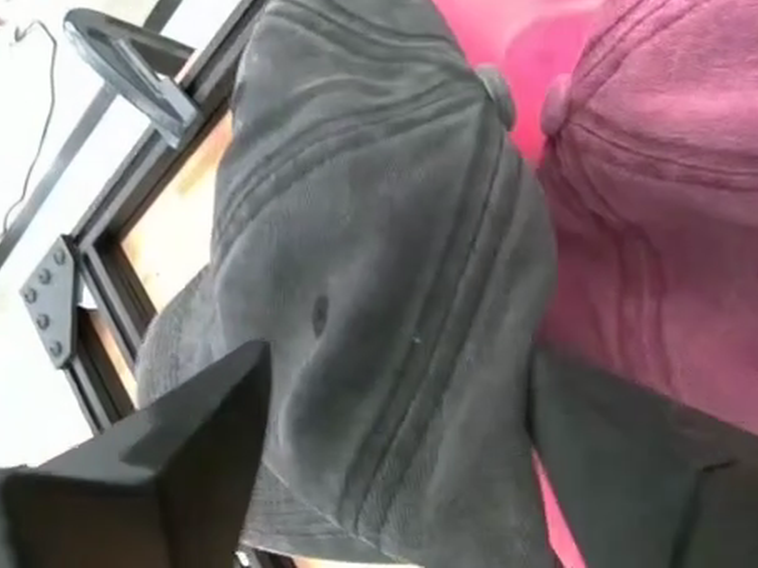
When the wrist drifts left in the image from above the grey hat @ x=380, y=269, is it going away from or toward the maroon cap @ x=708, y=170? Answer in JSON.
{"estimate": "away from"}
Exchanging the grey hat @ x=380, y=269 with the maroon cap @ x=708, y=170, does the grey hat @ x=380, y=269 travel toward the image's right or left side? Answer in JSON.
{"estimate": "right"}
